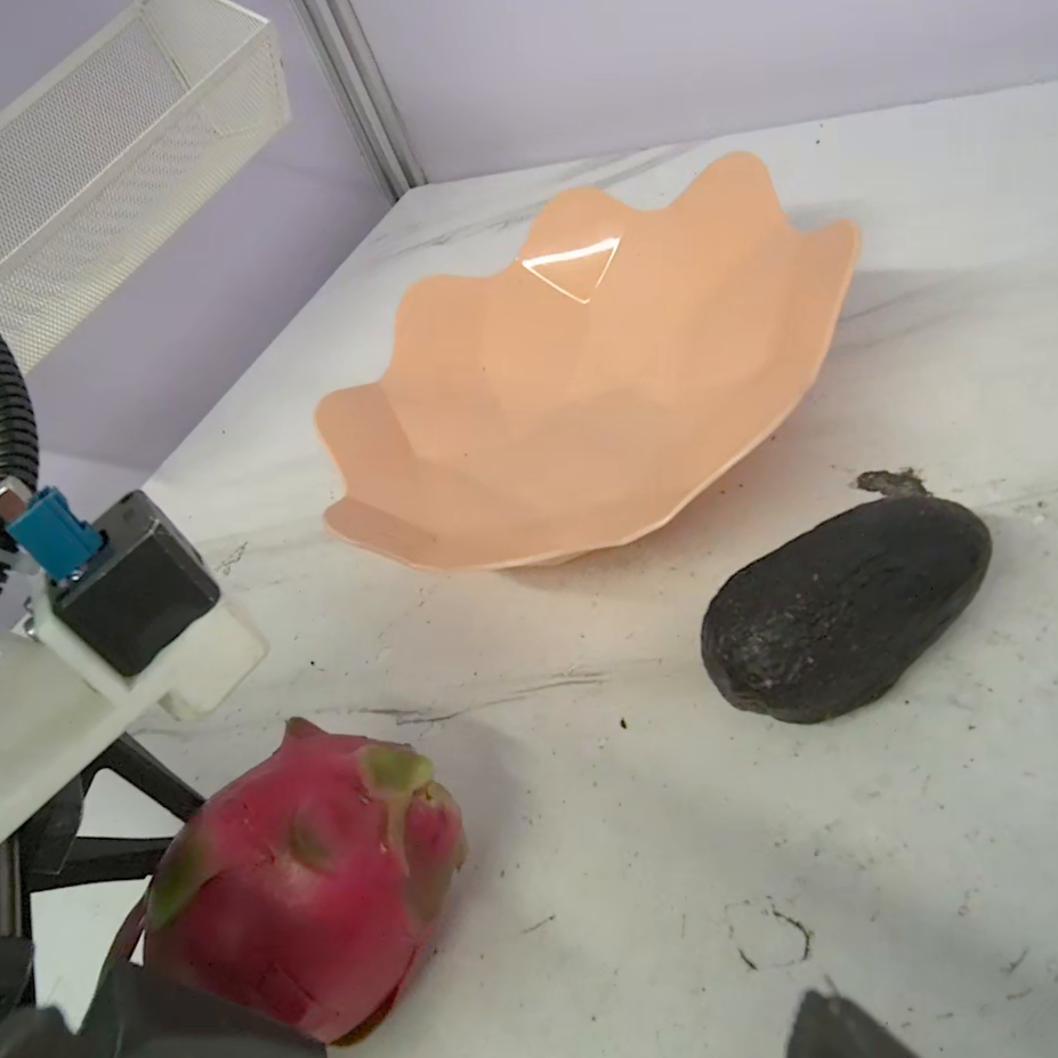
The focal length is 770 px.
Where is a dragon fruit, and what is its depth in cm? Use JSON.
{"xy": [303, 878], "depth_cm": 21.5}
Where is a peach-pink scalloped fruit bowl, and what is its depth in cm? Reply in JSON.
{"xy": [584, 379], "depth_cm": 42.9}
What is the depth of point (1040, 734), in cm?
22.8
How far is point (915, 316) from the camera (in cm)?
35.1
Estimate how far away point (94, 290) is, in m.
0.502
